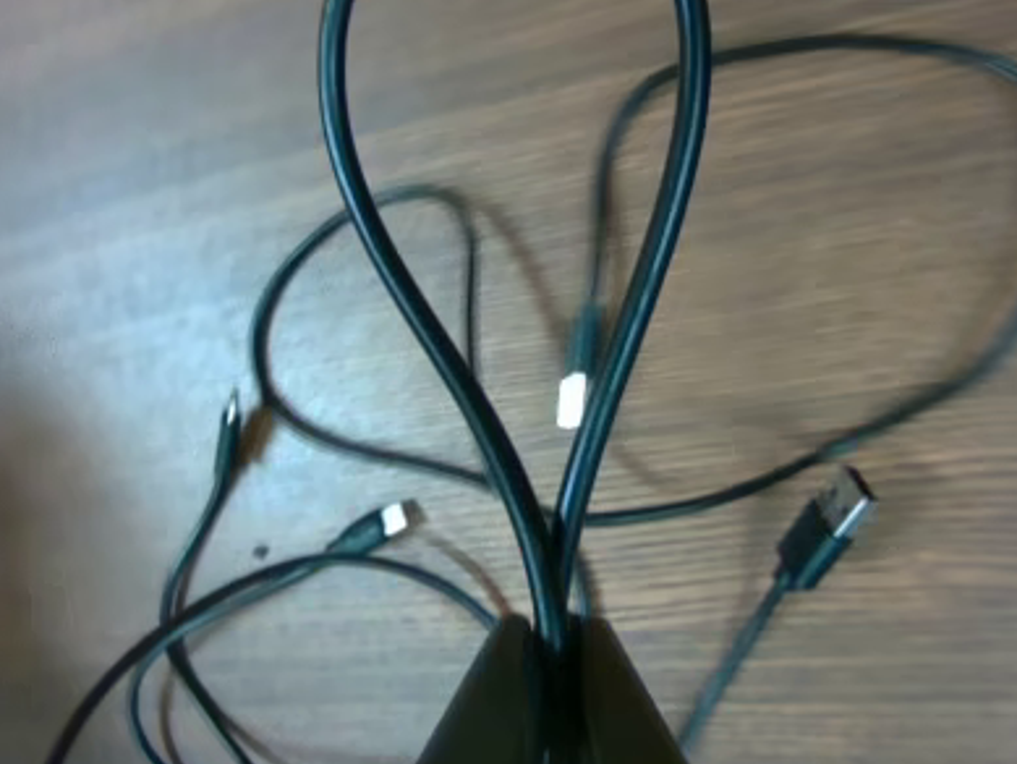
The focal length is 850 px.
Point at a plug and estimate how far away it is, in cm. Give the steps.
Pixel: (822, 532)
Endpoints: (782, 579), (864, 483)
Size in pixels = √((864 − 782)² + (579 − 483)²) = 126 px
Physical size ≈ 3.2 cm
Depth = focal length × physical size ÷ size in pixels = 850 × 3.2 ÷ 126 = 21.6 cm
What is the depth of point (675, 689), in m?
0.226
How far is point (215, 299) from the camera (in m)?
0.271
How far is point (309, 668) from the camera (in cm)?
25.8
